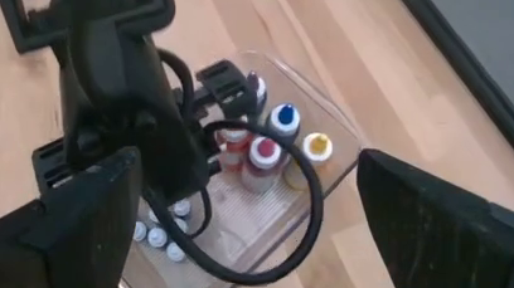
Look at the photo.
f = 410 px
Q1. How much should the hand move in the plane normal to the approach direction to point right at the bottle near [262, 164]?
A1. right: 3.3 centimeters, down: 13.1 centimeters

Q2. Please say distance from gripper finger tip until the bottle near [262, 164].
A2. 27.5 centimeters

